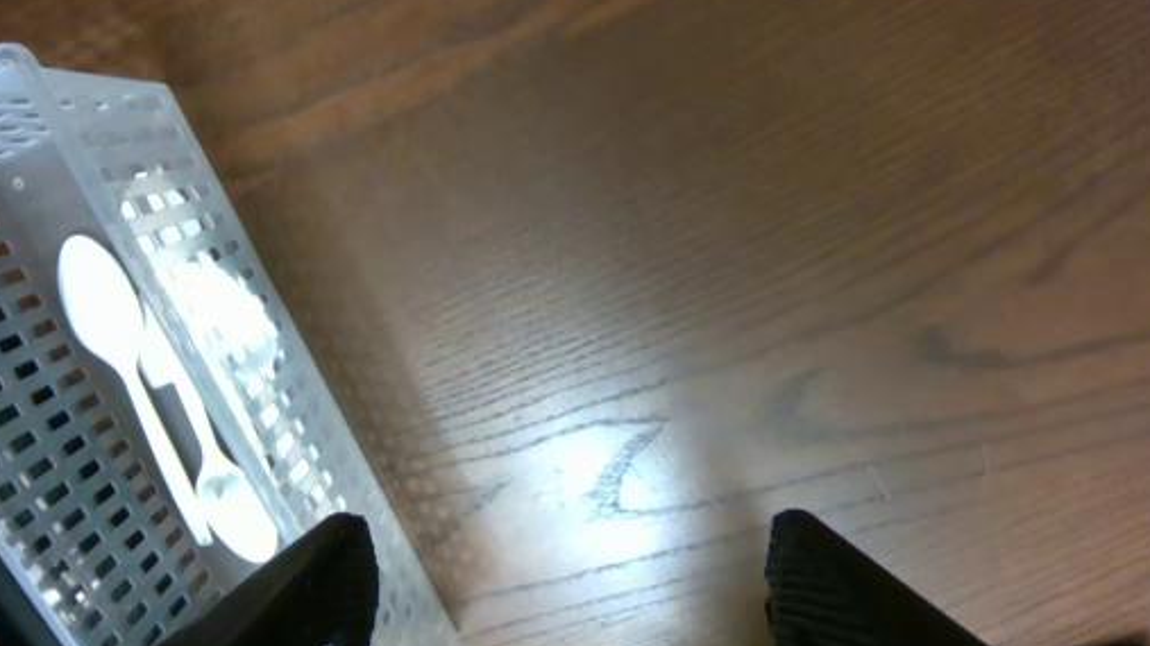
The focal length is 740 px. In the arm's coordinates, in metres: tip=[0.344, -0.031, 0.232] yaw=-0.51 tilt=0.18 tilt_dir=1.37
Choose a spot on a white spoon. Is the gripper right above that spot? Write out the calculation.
White spoon: pixel (98, 295)
Spot straight below the gripper: (591, 240)
Error right in the image ≈ -0.237 m
Error up in the image ≈ -0.032 m
Image right, in the arm's axes = (cos(yaw), sin(yaw)) = (cos(-0.51), sin(-0.51)) = (0.873, -0.488)
Image up, in the arm's axes = (-sin(yaw), cos(yaw)) = (0.488, 0.873)
Move = error right * image right + error up * image up = -0.237 * (0.873, -0.488) + (-0.032) * (0.488, 0.873) = (-0.223, 0.088) m
New position = tip + move = (0.344, -0.031) + (-0.223, 0.088) = (0.121, 0.057) m
Distance to move = sqrt((-0.223)^2 + 0.088^2) = 0.240 m
Lined up (within 0.02 m)? 0.240 >= 0.02, so no
